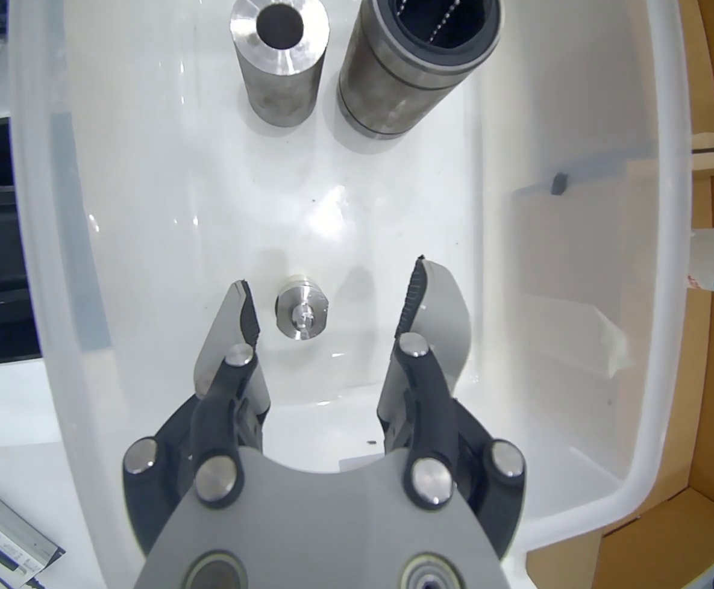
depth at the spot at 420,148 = 6.7 inches
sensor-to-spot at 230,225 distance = 6.1 inches
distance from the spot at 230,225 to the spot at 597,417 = 8.0 inches
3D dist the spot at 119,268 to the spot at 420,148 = 7.3 inches
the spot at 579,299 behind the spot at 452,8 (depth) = 1.1 inches
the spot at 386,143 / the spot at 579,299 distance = 5.0 inches
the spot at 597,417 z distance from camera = 5.0 inches
